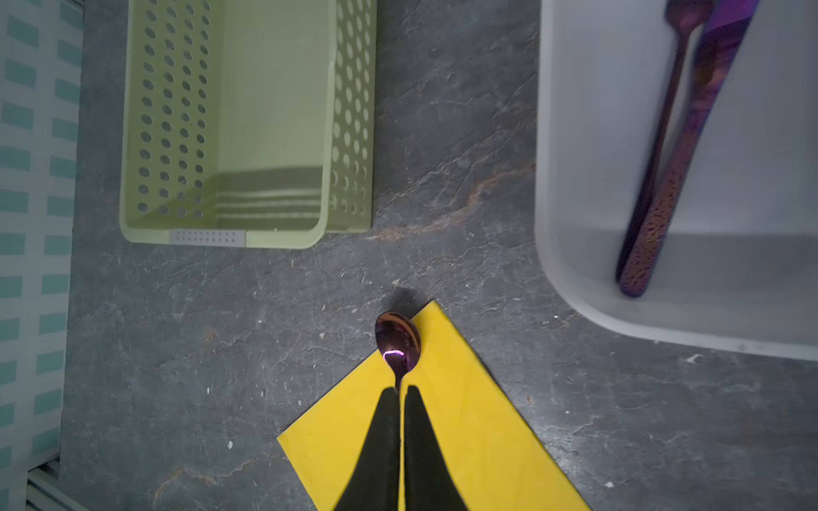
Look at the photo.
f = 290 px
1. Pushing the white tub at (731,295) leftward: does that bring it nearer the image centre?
yes
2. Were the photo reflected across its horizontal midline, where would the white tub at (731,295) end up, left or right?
right
